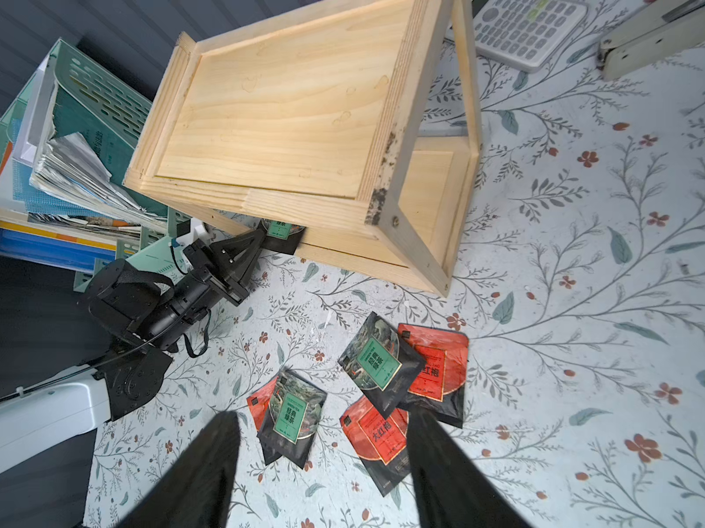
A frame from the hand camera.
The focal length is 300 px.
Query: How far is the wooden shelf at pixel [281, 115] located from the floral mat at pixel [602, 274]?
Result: 32.6 cm
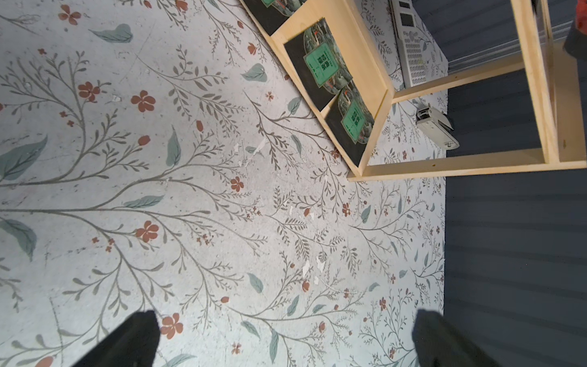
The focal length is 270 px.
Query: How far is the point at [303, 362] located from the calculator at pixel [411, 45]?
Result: 53.8 cm
